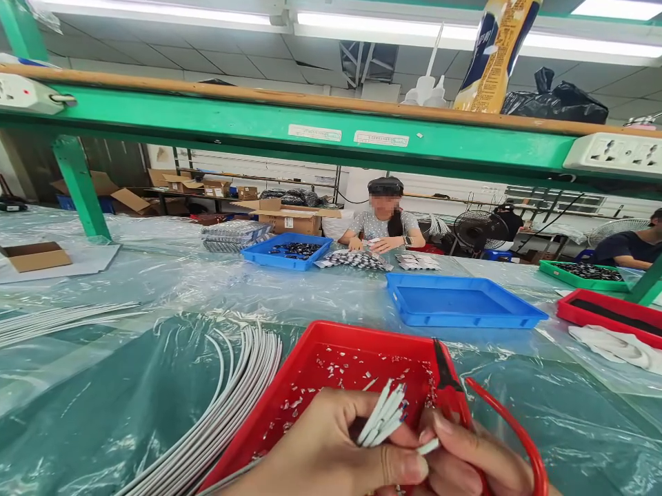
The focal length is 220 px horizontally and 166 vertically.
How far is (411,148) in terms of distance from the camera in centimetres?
29.0

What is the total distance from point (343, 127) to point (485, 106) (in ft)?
0.633

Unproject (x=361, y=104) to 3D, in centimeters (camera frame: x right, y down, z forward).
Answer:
(4.0, -24.2, 26.9)

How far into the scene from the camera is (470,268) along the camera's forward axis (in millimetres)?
889

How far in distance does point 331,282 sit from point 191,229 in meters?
0.855

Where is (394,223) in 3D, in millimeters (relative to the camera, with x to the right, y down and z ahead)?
(364, -188, 1186)

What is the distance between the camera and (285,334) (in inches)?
17.74

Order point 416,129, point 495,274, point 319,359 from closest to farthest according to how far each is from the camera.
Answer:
point 416,129 → point 319,359 → point 495,274

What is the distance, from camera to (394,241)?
79.2cm

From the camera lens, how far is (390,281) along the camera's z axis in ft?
2.141

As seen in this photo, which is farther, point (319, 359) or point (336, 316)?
point (336, 316)

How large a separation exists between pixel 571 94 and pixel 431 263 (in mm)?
753

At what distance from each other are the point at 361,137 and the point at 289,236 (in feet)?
2.743

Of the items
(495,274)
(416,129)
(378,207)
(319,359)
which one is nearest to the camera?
(416,129)

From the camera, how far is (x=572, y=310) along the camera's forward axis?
533 millimetres

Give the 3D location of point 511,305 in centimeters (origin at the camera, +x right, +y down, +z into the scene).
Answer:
(53.5, 22.7, 57.1)

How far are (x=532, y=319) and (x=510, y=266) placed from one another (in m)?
0.696

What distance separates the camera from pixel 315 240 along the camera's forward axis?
1077mm

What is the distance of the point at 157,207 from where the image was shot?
348.7 cm

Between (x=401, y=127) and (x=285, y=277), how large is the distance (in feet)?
2.004

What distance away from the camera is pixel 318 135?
0.308m

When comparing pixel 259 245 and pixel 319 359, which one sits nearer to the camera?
pixel 319 359
